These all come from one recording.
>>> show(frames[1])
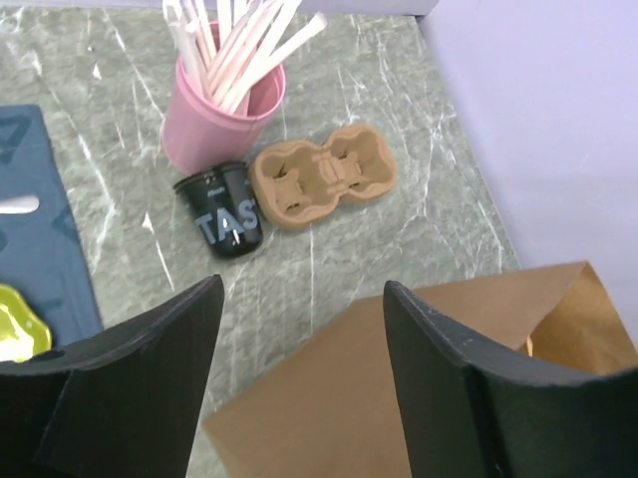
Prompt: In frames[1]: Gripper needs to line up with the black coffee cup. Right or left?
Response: left

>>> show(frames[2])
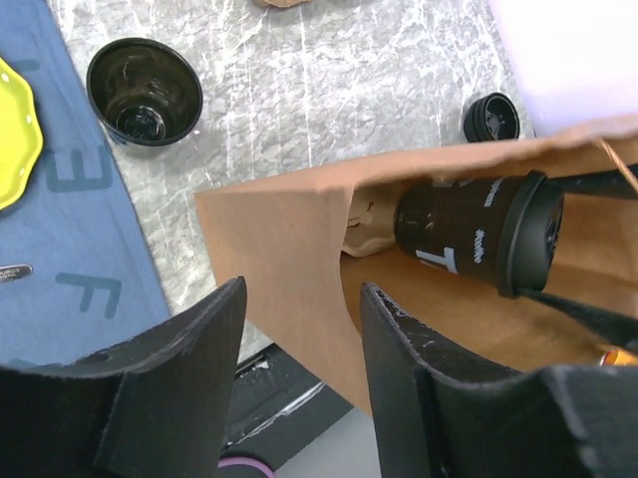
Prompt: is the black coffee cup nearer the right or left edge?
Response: right

